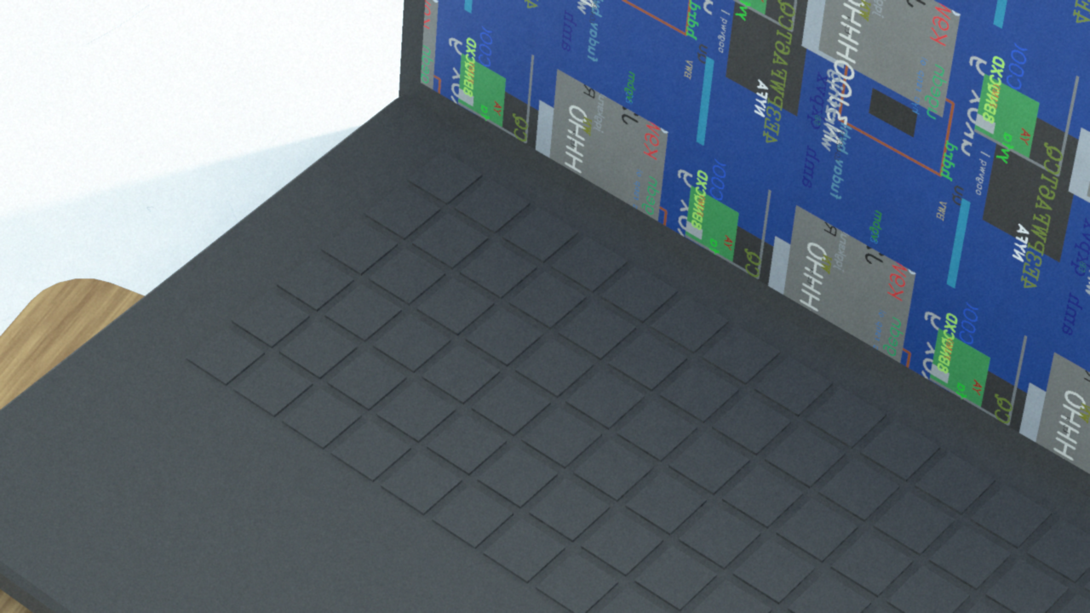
Quick one: depth of the spot at pixel column 782, row 67? No need to be exact. 104 cm
Quick one: depth of the spot at pixel column 204, row 574? No need to be exact. 103 cm
Quick one: depth of the spot at pixel column 139, row 202? No need to be exact. 115 cm
